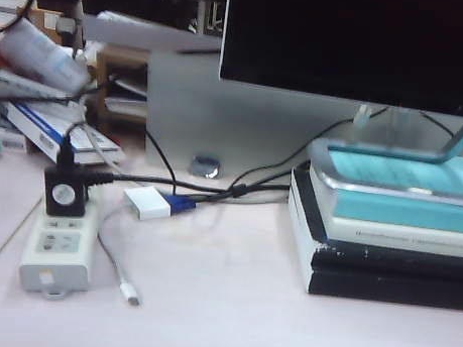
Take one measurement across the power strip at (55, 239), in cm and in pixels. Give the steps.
Physical span ≈ 5.8 cm
Endpoints: (30, 235), (93, 246)
Apparent span = √((93 − 30)² + (246 − 235)²) = 64 px
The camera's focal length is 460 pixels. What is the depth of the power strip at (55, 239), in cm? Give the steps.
Distance = focal length × physical span ÷ apparent span = 460 × 5.8 ÷ 64 = 41.7 cm
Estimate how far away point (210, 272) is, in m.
0.487
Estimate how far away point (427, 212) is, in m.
0.494
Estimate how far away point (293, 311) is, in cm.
45.6
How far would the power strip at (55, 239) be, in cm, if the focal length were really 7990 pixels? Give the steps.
Distance = focal length × physical span ÷ apparent span = 7990 × 5.8 ÷ 64 = 724.1 cm
